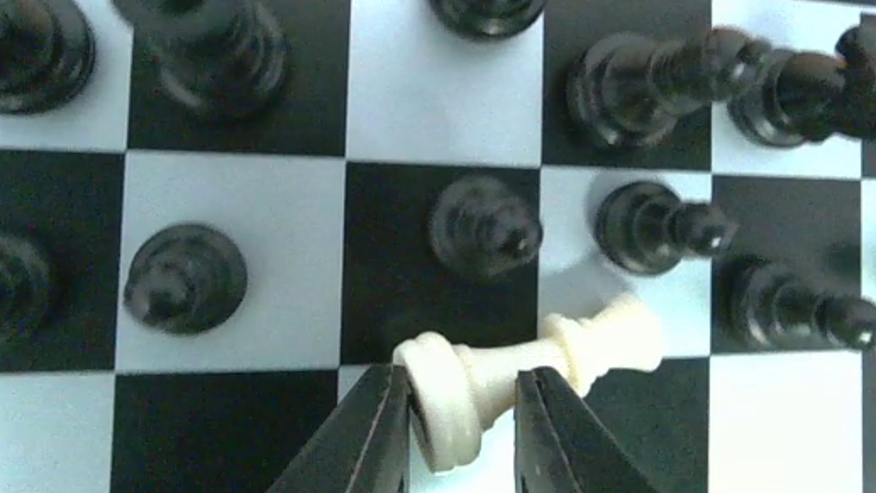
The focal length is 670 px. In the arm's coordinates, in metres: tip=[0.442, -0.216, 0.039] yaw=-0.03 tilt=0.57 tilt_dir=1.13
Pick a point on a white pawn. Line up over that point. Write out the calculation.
White pawn: at (465, 387)
Where the gripper would land: (463, 410)
Gap right in the image ~ -0.001 m
Gap up in the image ~ 0.004 m
Image right, in the arm's axes = (cos(yaw), sin(yaw)) = (cos(-0.03), sin(-0.03)) = (1.000, -0.030)
Image up, in the arm's axes = (-sin(yaw), cos(yaw)) = (0.030, 1.000)
Move = gap right * image right + gap up * image up = -0.001 * (1.000, -0.030) + 0.004 * (0.030, 1.000) = (-0.001, 0.004) m
New position = tip + move = (0.442, -0.216) + (-0.001, 0.004) = (0.441, -0.212) m
Length of the move = sqrt((-0.001)**2 + 0.004**2) = 0.004 m
Lined up before moving (within 0.02 m)? 0.004 < 0.02, so yes
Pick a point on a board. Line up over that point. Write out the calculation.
Board: at (95, 446)
Where the gripper would land: (463, 410)
Gap right in the image ~ -0.051 m
Gap up in the image ~ -0.005 m
Image right, in the arm's axes = (cos(yaw), sin(yaw)) = (cos(-0.03), sin(-0.03)) = (1.000, -0.030)
Image up, in the arm's axes = (-sin(yaw), cos(yaw)) = (0.030, 1.000)
Move = gap right * image right + gap up * image up = -0.051 * (1.000, -0.030) + (-0.005) * (0.030, 1.000) = (-0.051, -0.003) m
New position = tip + move = (0.442, -0.216) + (-0.051, -0.003) = (0.391, -0.219) m
Length of the move = sqrt((-0.051)**2 + (-0.003)**2) = 0.051 m
Lined up before moving (within 0.02 m)? 0.051 >= 0.02, so no
